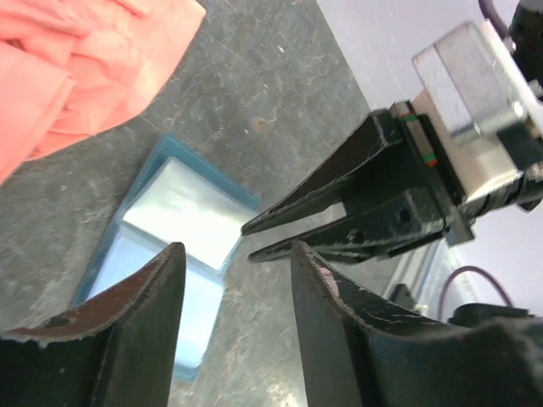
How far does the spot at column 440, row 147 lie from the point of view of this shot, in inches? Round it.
Roughly 7 inches from the viewpoint.
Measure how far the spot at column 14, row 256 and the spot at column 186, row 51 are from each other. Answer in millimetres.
Approximately 230 millimetres.
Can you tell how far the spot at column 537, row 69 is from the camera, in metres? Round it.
Approximately 0.20 metres.
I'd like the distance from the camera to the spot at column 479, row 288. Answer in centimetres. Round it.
I'd say 69 centimetres.
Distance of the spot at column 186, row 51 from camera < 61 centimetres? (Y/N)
Y
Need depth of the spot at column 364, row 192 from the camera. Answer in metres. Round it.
Estimated at 0.23 metres.
